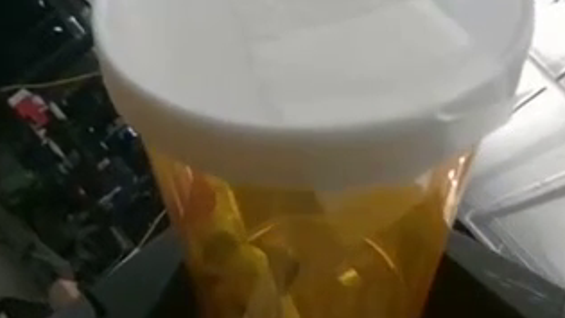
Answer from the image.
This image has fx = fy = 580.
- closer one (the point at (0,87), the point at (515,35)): the point at (515,35)
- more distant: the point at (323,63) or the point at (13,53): the point at (13,53)
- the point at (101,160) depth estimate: 4.43 m
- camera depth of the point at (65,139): 4.40 m
